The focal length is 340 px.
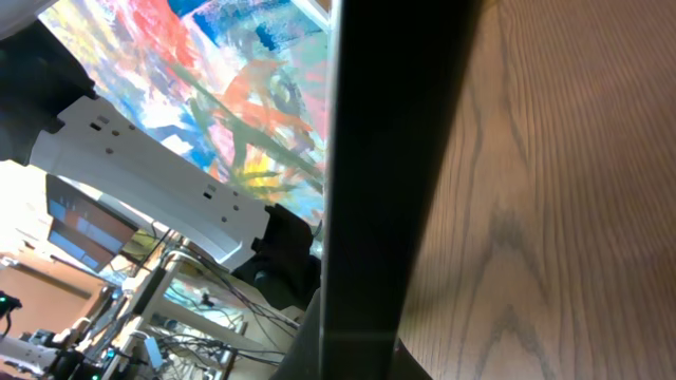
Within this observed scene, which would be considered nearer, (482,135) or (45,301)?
(482,135)

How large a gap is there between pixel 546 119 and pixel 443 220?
0.16m

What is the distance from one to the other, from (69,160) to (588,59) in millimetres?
521

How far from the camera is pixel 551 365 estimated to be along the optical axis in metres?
0.24

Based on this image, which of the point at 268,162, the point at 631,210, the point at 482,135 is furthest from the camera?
the point at 268,162

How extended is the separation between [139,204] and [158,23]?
76.4cm

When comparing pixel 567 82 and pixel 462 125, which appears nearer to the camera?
pixel 567 82

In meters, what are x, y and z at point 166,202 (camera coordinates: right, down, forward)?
(-0.148, 0.012, 0.300)

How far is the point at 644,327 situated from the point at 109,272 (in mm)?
2708

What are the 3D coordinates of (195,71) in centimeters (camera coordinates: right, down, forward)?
(-38.7, -32.6, 95.1)

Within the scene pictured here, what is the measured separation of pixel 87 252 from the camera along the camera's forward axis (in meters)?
1.99

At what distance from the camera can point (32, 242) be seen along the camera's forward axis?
285.7 centimetres

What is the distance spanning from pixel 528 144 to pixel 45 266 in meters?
4.29

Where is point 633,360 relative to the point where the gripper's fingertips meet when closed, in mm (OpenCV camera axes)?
(187, 73, 118)

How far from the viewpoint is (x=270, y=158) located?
1169mm

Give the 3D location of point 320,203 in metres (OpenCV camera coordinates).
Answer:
(-0.053, 0.057, 1.293)

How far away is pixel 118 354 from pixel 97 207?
0.57 metres

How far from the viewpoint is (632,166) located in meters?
0.28

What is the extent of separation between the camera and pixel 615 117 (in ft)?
1.03

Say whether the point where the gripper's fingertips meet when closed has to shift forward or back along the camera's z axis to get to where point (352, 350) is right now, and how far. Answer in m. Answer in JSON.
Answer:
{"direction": "back", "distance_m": 0.033}

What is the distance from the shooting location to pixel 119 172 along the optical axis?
0.28m

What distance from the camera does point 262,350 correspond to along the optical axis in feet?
4.98

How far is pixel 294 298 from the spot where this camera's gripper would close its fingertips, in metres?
0.28

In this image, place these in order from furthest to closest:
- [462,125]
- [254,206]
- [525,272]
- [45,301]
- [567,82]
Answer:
[45,301]
[462,125]
[567,82]
[254,206]
[525,272]

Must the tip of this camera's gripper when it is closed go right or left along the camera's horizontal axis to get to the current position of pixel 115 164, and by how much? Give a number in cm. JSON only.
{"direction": "left", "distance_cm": 18.0}

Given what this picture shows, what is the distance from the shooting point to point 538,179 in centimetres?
34.0

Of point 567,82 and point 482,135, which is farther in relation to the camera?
point 482,135
